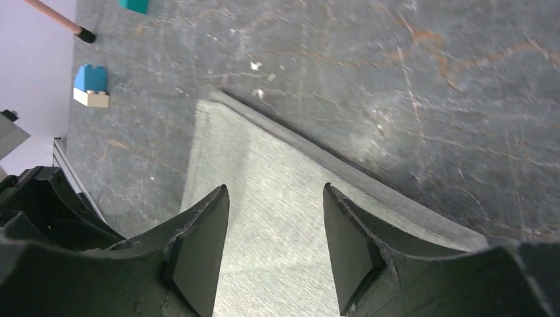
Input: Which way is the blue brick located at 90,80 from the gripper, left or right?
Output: Left
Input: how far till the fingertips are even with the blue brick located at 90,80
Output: 29.6 cm
